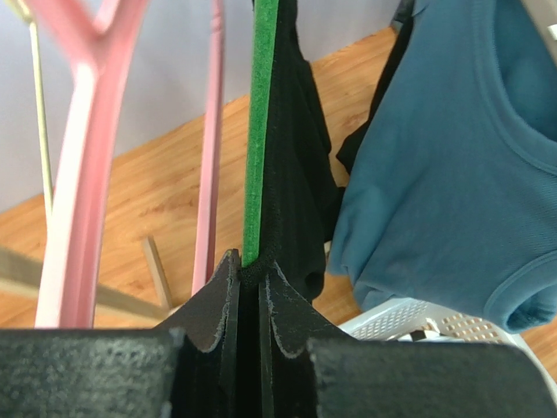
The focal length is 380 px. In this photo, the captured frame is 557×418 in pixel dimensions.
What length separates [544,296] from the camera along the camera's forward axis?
278mm

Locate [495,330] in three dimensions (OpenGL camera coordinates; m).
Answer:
(0.254, -0.142, -0.456)

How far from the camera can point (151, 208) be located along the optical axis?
2.078 feet

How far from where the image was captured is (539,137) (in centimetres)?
24.4

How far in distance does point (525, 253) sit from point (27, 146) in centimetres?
63.6

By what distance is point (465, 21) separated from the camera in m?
0.292

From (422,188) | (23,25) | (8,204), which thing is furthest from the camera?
(8,204)

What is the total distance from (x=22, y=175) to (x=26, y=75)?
0.687 feet

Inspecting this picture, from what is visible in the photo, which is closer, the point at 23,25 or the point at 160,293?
the point at 23,25

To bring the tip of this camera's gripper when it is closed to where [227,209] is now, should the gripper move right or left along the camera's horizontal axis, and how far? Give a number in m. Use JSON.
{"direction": "left", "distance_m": 0.074}

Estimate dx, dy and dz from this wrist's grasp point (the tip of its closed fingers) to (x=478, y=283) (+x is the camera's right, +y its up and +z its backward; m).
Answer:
(0.169, -0.038, -0.157)

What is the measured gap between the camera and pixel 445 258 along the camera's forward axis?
1.137ft

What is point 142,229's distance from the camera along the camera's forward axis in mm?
619

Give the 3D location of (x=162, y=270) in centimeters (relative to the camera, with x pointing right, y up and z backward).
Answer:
(-18.6, -9.9, -58.8)

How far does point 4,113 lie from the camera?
487mm

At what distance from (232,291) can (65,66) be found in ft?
1.662

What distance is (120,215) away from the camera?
630 millimetres

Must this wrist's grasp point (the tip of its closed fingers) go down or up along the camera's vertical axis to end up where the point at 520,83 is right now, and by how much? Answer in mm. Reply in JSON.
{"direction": "up", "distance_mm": 106}

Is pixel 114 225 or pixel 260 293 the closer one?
pixel 260 293

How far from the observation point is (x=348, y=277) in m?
0.572

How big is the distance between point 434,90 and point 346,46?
453 millimetres

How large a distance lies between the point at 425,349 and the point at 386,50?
2.584 ft

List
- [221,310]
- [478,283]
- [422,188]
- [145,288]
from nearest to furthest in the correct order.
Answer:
1. [221,310]
2. [478,283]
3. [422,188]
4. [145,288]

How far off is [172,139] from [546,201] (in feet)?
1.901

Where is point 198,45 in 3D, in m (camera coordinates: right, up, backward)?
(-0.120, 0.245, -0.559)

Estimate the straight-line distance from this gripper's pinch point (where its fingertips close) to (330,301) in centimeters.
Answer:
44.3

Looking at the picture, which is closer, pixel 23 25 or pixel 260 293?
pixel 260 293
